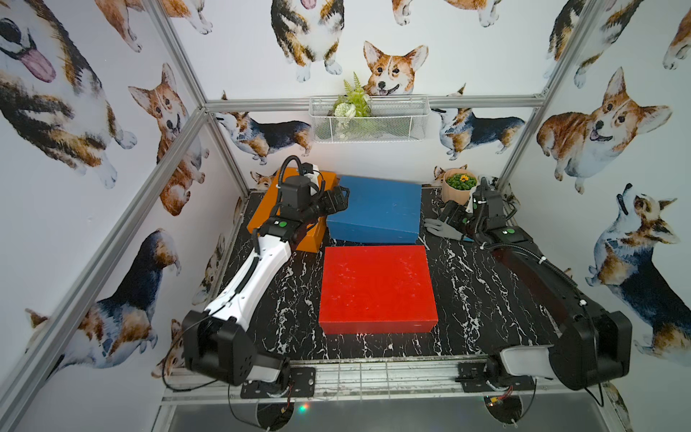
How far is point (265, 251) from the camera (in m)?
0.518
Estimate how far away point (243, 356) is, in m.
0.437
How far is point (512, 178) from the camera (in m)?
1.205
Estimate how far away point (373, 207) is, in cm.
102.6
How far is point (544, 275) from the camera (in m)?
0.502
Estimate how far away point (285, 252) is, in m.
0.544
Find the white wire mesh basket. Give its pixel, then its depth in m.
(334, 118), 0.854 m
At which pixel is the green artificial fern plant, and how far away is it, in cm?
(355, 103), 84.0 cm
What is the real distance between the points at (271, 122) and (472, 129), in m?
0.780
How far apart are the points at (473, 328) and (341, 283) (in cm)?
44.1
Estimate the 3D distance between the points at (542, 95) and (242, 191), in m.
1.260
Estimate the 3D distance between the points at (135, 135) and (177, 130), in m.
0.170
